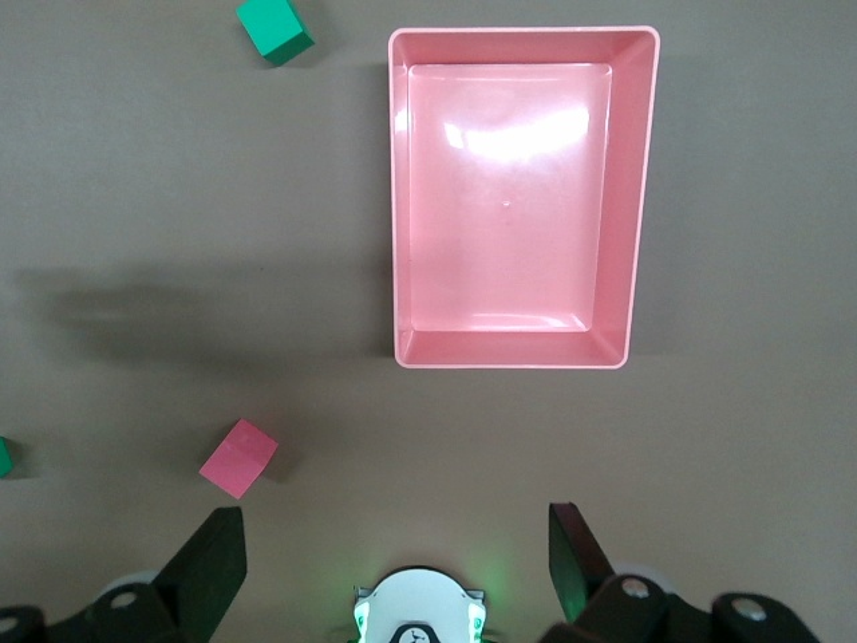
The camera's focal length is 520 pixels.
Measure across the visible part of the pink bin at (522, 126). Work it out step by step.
Physical size: about 32.8 cm
Edge pixels: (524, 30), (524, 366)
Size in the image = 366 - 30 = 336 px
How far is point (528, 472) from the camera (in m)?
0.689
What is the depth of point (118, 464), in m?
0.706
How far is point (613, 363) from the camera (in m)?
0.539
